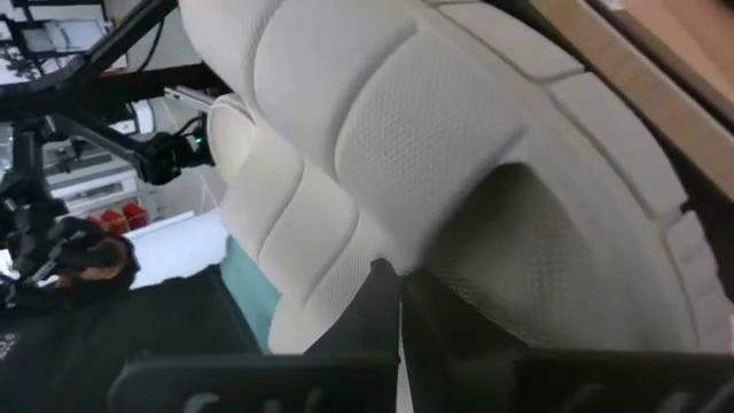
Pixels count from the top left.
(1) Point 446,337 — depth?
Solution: roughly 6.5 centimeters
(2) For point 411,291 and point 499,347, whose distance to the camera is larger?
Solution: point 411,291
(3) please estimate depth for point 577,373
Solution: roughly 3.6 centimeters
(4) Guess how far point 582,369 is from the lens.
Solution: roughly 3.6 centimeters
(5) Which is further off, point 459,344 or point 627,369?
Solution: point 459,344
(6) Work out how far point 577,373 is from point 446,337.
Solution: roughly 3.1 centimeters
